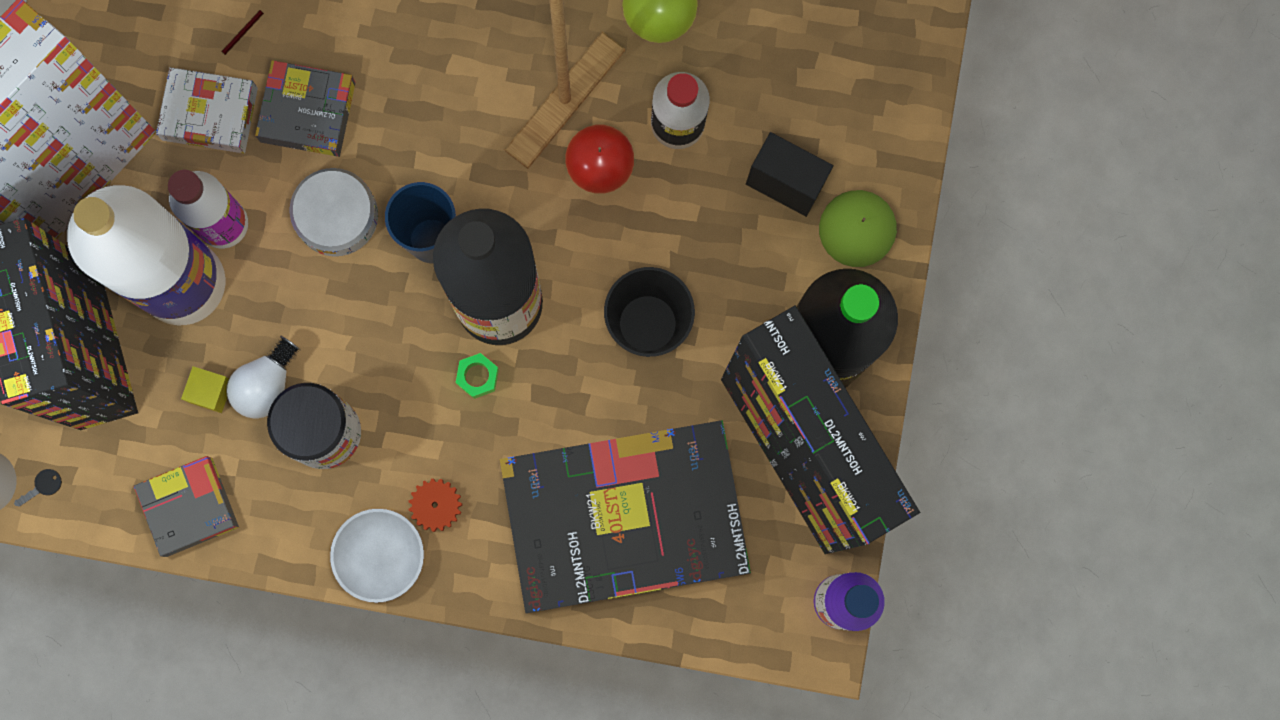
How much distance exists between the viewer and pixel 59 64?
4.962ft

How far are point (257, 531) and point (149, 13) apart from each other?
1.796ft

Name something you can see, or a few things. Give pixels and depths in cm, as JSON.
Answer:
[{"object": "bulb", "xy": [260, 381], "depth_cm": 170.0}, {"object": "book", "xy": [624, 516], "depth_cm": 171.4}]

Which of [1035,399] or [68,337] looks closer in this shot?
[68,337]

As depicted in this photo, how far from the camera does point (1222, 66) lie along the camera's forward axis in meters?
2.618

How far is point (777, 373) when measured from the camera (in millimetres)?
1468

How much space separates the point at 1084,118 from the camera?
260.3cm

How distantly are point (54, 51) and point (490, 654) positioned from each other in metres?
1.235

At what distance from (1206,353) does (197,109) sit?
4.992 feet

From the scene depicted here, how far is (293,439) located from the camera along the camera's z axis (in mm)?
1636

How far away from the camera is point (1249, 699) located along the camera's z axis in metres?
2.489

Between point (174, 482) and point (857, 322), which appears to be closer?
point (857, 322)

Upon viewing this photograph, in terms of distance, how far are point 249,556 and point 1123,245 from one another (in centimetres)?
143.5

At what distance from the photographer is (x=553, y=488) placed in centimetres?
171.7

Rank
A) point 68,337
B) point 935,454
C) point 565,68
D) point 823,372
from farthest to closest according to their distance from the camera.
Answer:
1. point 935,454
2. point 565,68
3. point 68,337
4. point 823,372

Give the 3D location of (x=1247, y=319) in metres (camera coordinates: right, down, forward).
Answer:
(0.892, -0.059, 2.565)

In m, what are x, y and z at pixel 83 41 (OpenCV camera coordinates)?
(-0.573, -0.328, 1.799)

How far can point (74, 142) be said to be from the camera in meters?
1.645
